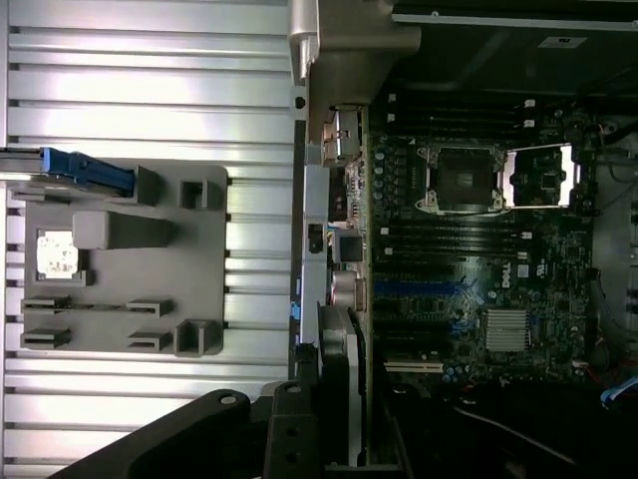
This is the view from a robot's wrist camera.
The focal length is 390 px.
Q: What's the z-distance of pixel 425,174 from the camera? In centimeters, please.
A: 41.4
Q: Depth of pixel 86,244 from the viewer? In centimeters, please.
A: 28.9
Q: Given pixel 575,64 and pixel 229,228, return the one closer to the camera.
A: pixel 575,64
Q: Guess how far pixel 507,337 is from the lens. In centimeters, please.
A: 41.5
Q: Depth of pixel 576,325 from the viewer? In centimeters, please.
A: 42.1
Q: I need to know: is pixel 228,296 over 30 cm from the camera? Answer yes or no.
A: yes
